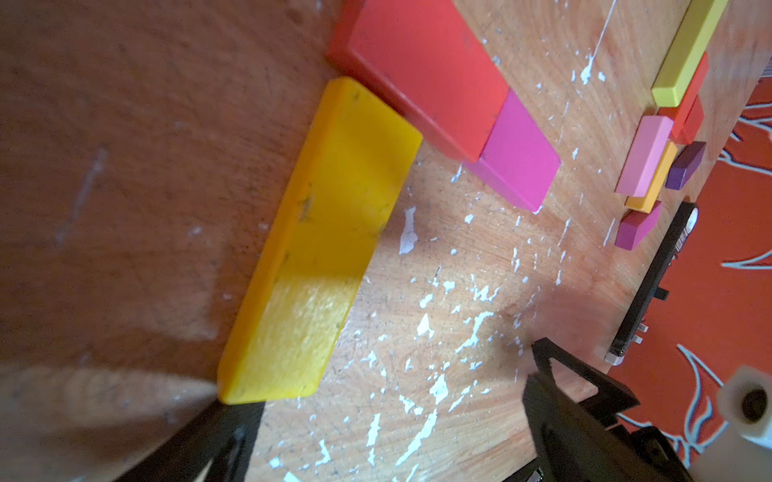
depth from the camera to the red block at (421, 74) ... 7.8 centimetres
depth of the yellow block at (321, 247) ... 7.8 centimetres
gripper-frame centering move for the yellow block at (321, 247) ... 2.0 centimetres to the left, 5.0 centimetres up
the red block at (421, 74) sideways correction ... 0.9 centimetres to the right
